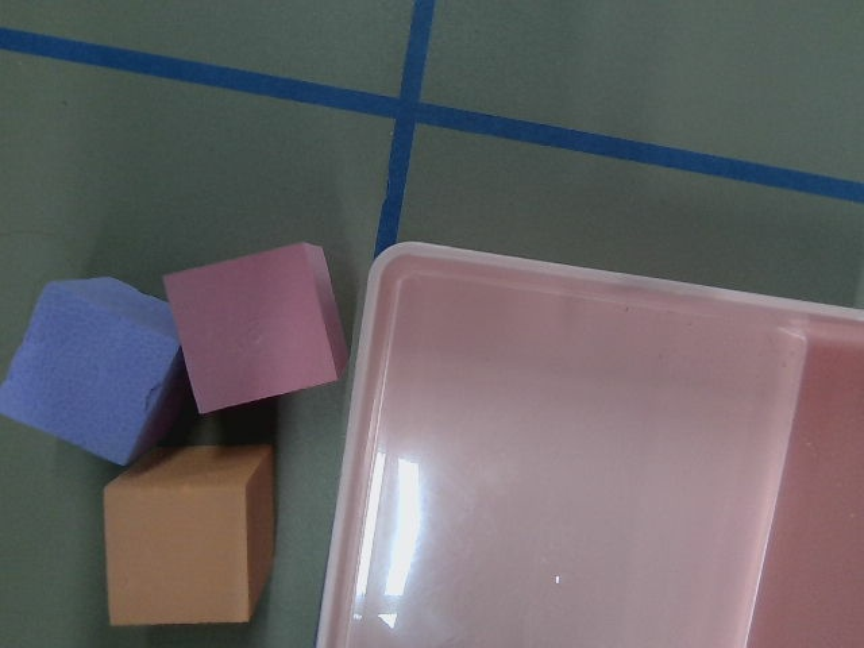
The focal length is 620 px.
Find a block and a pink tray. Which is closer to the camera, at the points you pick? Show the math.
Block: at (257, 316), depth ≈ 26.1 cm
Pink tray: at (583, 451), depth ≈ 33.3 cm
Compare the depths: 26.1 < 33.3
Closer: block
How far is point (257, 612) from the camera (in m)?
0.335
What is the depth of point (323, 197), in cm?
31.4
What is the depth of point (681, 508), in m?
0.339
